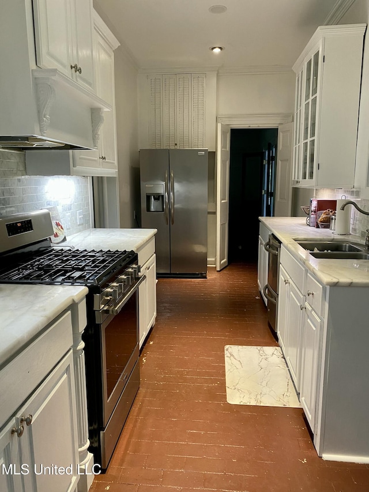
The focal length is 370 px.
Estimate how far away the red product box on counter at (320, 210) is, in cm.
354.1
